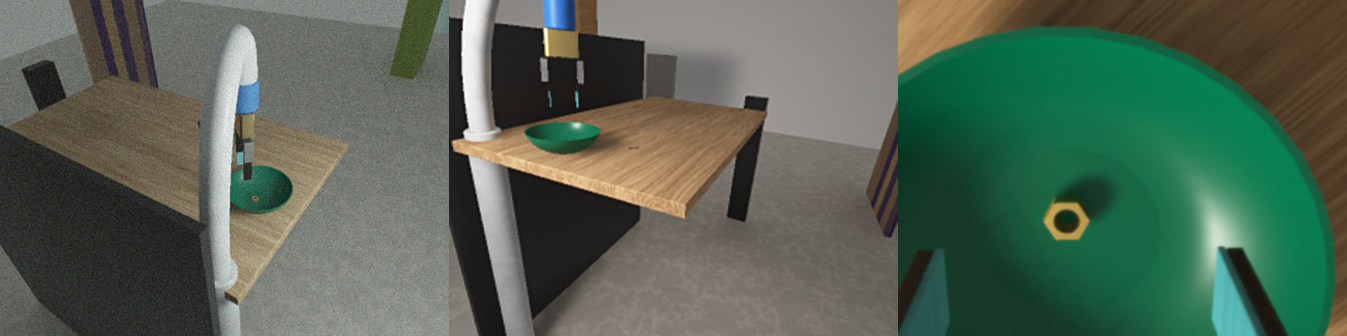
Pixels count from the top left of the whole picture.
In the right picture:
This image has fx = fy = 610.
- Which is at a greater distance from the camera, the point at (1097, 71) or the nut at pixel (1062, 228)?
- the nut at pixel (1062, 228)
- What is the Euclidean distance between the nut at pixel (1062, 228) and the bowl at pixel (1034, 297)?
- 3.7 centimetres
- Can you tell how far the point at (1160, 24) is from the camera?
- 23.4 centimetres
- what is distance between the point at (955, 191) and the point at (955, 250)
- 2.7 centimetres
